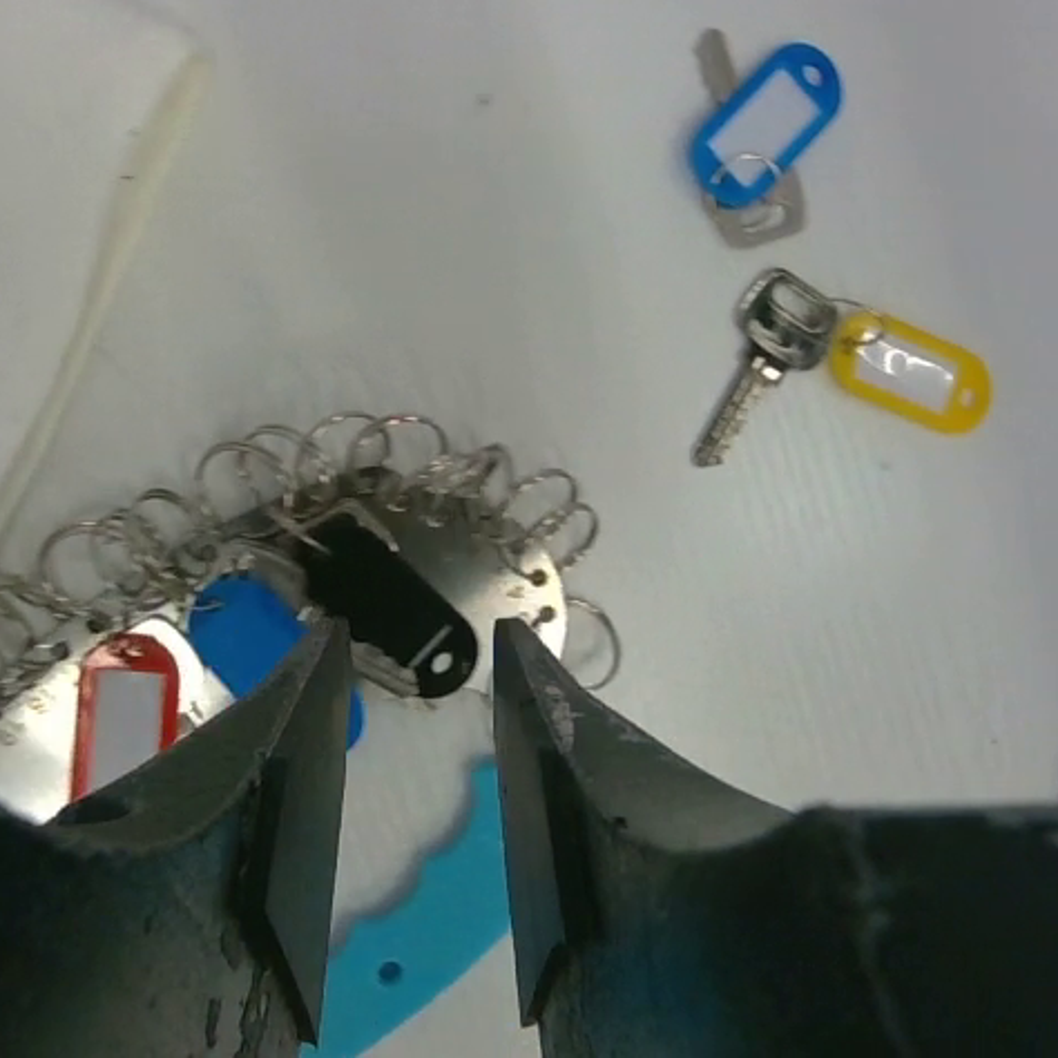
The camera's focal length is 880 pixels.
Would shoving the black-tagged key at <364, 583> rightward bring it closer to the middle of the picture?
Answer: yes
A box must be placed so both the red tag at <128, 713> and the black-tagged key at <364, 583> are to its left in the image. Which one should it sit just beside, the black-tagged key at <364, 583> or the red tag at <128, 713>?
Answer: the black-tagged key
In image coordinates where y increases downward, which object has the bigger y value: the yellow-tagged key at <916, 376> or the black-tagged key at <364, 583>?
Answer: the black-tagged key
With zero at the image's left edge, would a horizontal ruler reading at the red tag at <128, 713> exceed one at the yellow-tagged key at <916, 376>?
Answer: no
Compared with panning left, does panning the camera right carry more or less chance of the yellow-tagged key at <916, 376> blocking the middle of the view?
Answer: more
